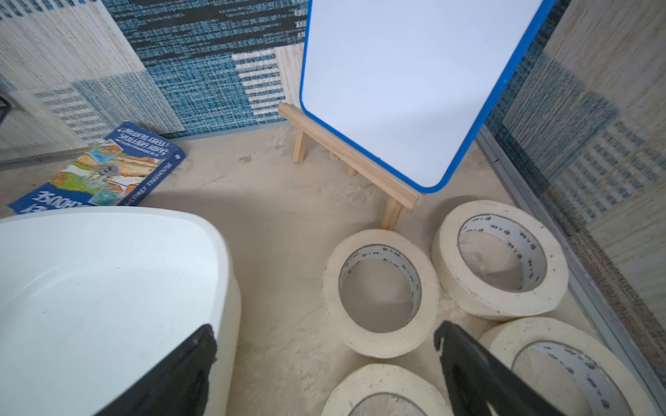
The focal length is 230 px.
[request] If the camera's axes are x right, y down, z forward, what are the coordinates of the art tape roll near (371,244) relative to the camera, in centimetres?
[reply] 4.6, 4.0, 25.6
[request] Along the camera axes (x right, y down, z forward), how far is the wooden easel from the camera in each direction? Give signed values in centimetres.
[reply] 7.1, -0.9, 22.4
